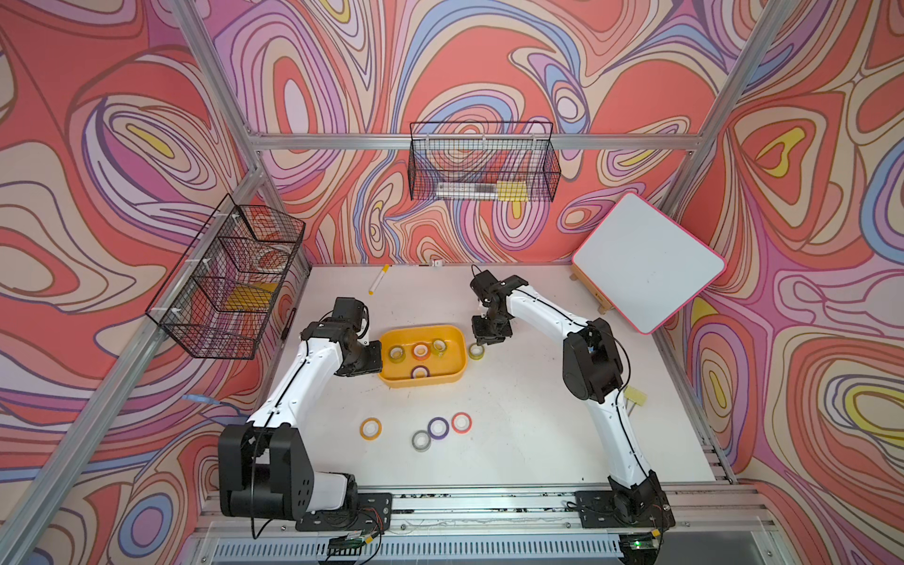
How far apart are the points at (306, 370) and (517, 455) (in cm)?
55.8
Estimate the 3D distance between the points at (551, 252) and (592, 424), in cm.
69.5
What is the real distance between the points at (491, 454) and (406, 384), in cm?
28.2
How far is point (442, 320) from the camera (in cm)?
107.5
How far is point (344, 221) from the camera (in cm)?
112.4
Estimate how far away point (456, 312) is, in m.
1.092
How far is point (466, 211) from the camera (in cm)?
110.7
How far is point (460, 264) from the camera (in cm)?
126.7
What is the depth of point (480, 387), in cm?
93.9
